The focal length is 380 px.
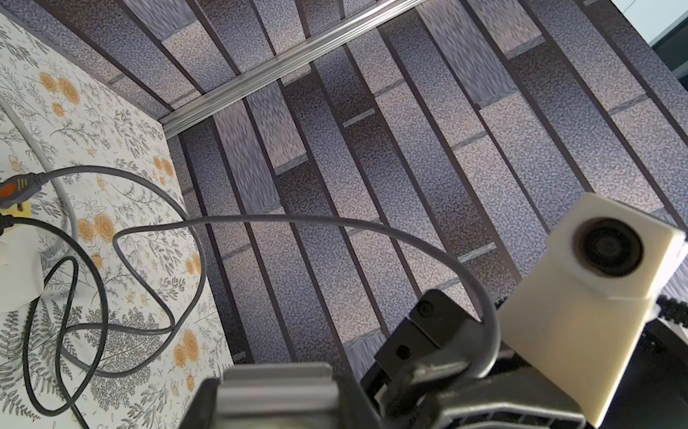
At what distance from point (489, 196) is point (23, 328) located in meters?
0.744

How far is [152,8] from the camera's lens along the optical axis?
0.562 metres

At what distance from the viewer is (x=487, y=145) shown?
0.802 metres

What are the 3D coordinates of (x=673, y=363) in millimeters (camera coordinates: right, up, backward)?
(159, -67, -231)

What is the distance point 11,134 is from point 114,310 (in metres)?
0.220

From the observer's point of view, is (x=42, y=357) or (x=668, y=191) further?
(x=668, y=191)

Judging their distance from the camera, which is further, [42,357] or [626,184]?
[626,184]

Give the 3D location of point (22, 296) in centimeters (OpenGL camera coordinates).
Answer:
(-26.8, -6.5, -28.4)

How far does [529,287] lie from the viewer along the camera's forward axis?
0.197m

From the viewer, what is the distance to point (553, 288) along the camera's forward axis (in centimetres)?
18.9

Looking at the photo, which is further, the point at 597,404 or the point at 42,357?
the point at 42,357

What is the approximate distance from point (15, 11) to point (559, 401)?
2.246ft

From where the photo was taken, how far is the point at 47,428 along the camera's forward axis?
0.228 feet

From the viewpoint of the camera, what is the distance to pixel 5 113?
0.351 meters

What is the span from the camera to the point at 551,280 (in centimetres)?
19.1

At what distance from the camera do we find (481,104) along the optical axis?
814 mm

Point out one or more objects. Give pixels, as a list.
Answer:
- grey cable [489,333]

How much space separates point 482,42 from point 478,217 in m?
0.344
